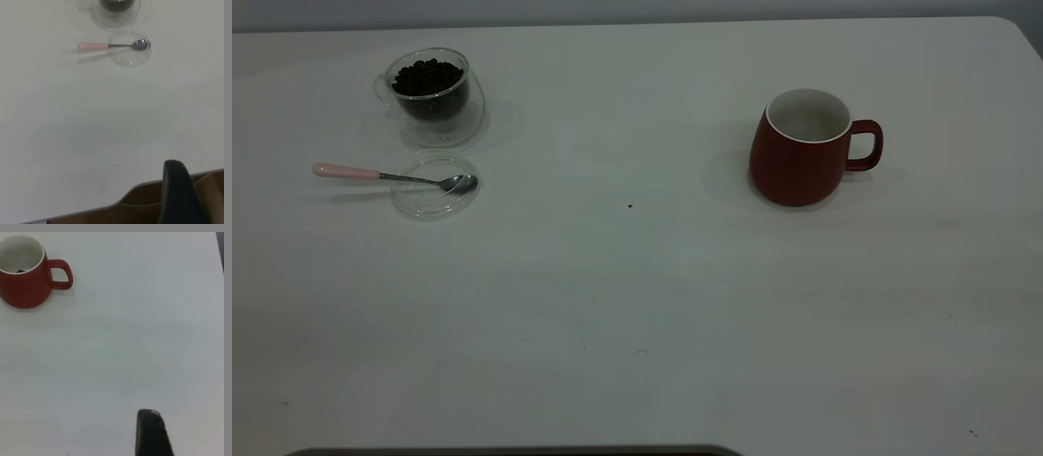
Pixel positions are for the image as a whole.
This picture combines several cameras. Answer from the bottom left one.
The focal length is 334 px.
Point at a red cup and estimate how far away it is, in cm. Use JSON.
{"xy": [20, 278], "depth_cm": 48.9}
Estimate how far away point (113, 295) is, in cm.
57.3
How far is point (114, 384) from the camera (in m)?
0.49
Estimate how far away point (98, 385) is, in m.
0.49
